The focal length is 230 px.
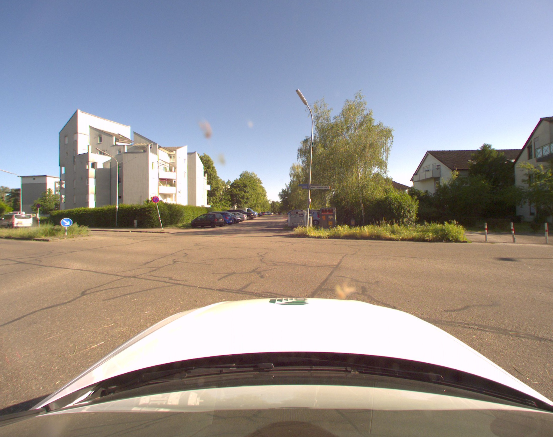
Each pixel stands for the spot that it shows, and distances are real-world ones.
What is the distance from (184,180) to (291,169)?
88.7 ft

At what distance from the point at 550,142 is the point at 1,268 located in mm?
33250

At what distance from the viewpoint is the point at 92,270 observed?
6973 mm

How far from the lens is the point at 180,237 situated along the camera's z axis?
16.8 m

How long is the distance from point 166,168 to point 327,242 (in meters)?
42.9

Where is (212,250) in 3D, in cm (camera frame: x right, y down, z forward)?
(-263, 131, 997)

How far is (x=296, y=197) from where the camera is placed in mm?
60079

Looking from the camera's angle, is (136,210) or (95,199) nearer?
(136,210)

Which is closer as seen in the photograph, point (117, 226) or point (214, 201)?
point (117, 226)

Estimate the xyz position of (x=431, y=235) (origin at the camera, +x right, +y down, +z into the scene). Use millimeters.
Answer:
(8148, 890, 12044)

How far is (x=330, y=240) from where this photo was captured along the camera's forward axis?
1302 centimetres

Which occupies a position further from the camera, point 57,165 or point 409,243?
point 57,165

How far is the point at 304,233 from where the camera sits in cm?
1551

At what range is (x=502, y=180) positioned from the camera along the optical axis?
2596 centimetres

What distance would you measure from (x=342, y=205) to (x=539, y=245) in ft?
43.5

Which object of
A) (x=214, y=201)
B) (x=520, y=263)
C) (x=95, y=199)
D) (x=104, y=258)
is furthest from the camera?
(x=214, y=201)

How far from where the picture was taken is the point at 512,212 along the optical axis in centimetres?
2540

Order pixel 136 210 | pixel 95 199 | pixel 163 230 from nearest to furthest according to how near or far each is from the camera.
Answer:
pixel 163 230 → pixel 136 210 → pixel 95 199

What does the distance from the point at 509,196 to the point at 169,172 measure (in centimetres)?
4642

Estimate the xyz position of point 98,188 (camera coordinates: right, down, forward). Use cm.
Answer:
(-3081, -514, 4171)

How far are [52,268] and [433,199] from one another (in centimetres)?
3461

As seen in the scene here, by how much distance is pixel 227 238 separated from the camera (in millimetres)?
15342

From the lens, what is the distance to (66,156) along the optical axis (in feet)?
144
